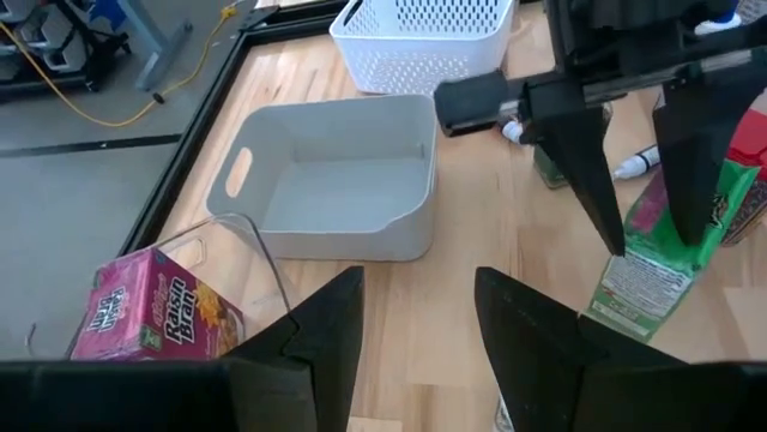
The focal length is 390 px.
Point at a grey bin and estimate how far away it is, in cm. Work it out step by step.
Location: (333, 197)
Endpoints: (322, 102), (322, 258)
Size in the image = 258 - 102 = 156 px
Physical size: about 15.3 cm
Distance from the camera = focal length * physical size / size in the image = 390 * 15.3 / 156 = 38.2 cm
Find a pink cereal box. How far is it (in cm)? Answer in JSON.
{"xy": [158, 317], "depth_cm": 23.8}
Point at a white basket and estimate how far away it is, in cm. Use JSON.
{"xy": [414, 43], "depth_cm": 40.5}
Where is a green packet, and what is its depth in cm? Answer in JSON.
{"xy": [648, 277], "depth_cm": 19.5}
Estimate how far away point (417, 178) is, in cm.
39.9
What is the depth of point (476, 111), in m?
0.174
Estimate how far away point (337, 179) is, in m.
0.422
